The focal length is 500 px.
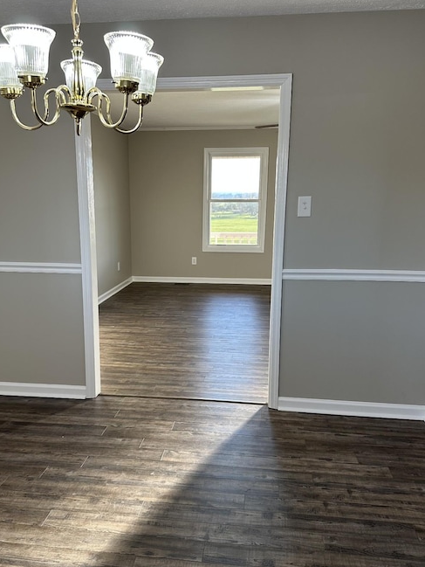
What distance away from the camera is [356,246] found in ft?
10.3

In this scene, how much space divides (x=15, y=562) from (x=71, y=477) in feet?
1.99

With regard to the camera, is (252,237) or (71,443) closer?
(71,443)

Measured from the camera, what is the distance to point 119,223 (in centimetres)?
754

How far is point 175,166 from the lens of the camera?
8.01 meters

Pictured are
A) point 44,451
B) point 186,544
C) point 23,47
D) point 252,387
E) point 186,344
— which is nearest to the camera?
point 23,47

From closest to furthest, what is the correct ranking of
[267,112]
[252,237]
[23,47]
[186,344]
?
[23,47] → [186,344] → [267,112] → [252,237]

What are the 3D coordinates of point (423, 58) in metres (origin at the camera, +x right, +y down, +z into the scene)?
(1.20, -1.27, 2.95)

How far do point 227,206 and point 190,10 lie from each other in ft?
17.0

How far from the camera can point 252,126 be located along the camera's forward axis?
25.2ft

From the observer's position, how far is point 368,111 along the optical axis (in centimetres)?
303

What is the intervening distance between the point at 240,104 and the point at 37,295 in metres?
3.60

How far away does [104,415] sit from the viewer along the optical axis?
3.20m

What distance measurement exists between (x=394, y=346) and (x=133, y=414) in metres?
1.74

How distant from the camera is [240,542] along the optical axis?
2.01 meters

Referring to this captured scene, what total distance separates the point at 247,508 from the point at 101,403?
1.50 meters

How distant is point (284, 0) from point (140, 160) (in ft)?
18.2

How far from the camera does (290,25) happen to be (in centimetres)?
301

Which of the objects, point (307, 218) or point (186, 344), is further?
point (186, 344)

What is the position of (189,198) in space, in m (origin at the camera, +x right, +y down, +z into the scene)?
(-0.37, -1.35, 8.06)

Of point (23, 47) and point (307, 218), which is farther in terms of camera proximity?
point (307, 218)

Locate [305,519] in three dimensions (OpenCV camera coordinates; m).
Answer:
(0.41, 1.05, 2.17)

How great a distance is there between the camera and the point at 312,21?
9.81 feet
